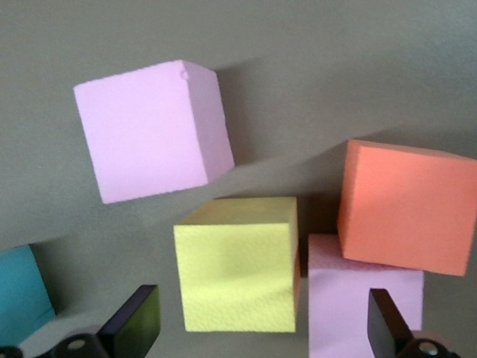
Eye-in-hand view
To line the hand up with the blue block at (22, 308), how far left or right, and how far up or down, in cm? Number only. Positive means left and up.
+17.2, -3.8
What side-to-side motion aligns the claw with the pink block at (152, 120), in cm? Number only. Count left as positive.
+5.7
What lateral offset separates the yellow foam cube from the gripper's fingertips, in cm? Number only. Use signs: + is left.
+1.6
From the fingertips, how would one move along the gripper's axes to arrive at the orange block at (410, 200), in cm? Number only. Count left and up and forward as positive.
-7.2, +4.7, +1.7
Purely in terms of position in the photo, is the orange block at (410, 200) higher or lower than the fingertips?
higher
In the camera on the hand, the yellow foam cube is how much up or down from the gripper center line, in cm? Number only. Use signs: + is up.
+2.4
